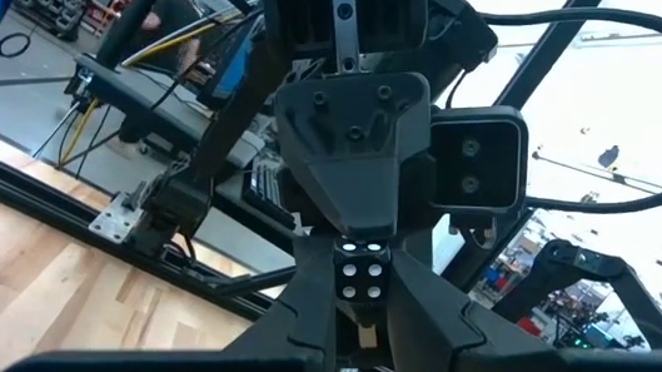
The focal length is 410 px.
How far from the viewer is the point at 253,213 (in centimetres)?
100.3

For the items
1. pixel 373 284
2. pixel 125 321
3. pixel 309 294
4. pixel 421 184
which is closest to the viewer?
pixel 309 294

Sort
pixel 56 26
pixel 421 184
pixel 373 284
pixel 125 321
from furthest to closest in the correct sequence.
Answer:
pixel 56 26, pixel 125 321, pixel 421 184, pixel 373 284

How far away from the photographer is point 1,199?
0.53 m

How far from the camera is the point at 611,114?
11.724ft

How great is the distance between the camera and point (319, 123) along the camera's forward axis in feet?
0.48

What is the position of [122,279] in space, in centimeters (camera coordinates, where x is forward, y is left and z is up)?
(54.7, 28.7, -12.9)

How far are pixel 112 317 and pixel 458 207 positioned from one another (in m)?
0.45

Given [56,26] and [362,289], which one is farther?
[56,26]

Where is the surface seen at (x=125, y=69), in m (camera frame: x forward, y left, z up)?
(1.071, 0.547, 0.310)

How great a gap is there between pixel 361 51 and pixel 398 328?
0.12 metres

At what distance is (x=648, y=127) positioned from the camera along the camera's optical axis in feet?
11.09

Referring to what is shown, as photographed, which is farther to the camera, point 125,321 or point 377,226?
point 125,321

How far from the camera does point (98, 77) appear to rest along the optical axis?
0.94 meters

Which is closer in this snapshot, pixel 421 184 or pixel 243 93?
pixel 421 184

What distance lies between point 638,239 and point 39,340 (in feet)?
13.87

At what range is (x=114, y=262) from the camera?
1.882 feet

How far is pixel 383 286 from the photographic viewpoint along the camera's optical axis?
96mm

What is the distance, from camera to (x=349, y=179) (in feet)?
0.39

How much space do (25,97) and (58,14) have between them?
220.3 centimetres

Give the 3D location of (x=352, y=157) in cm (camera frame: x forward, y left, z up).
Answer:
(12.9, -0.7, 0.9)

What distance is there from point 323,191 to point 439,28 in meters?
0.16
